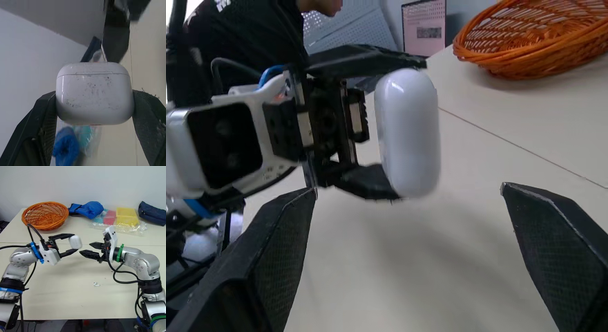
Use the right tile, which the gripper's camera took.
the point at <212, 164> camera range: 5.0 inches
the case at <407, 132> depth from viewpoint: 3.7 inches
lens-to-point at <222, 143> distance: 5.2 inches
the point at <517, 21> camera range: 19.6 inches
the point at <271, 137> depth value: 6.2 inches
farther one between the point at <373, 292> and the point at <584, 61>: the point at <584, 61>
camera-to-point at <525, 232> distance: 3.4 inches
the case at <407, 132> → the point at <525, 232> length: 2.0 inches
